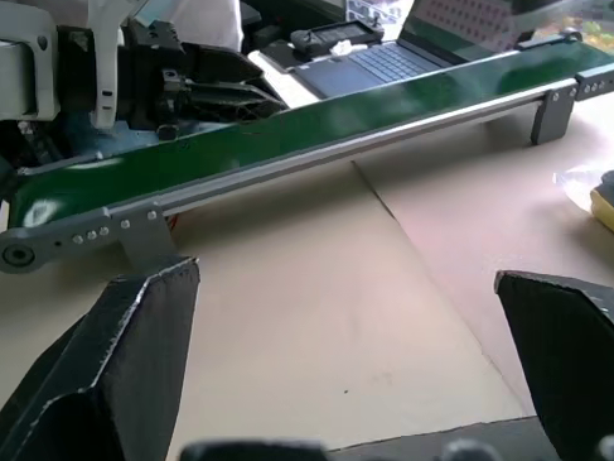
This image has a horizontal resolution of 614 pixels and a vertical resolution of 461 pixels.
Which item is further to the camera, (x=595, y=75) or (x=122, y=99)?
(x=595, y=75)

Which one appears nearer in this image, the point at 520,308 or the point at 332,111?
the point at 520,308

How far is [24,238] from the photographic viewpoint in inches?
12.99

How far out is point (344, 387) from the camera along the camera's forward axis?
318 millimetres

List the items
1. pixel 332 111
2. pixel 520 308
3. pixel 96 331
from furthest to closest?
pixel 332 111 > pixel 520 308 > pixel 96 331

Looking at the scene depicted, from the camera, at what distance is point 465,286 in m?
0.38

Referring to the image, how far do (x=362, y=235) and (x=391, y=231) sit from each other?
25mm

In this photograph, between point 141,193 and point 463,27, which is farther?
point 463,27

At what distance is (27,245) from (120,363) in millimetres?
317

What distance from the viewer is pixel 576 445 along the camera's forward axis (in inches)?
2.93

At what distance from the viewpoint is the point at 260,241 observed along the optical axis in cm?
42.6

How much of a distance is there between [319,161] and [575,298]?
34.9 cm

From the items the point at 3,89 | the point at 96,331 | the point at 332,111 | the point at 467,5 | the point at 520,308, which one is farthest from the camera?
the point at 467,5

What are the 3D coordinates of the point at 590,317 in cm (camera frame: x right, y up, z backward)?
(4.2, -1.3, -7.2)

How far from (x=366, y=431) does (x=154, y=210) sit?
0.696ft

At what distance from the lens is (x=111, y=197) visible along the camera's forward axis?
1.190 ft

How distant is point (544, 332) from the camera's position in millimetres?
85

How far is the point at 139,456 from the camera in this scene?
6.6 centimetres

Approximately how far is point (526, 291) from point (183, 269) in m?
0.07

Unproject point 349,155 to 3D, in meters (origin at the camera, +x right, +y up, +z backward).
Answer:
(0.037, 0.063, -0.428)

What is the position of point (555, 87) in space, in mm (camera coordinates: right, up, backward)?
(250, 143, -500)

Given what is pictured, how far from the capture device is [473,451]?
0.05 meters

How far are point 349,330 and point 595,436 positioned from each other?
0.29 meters
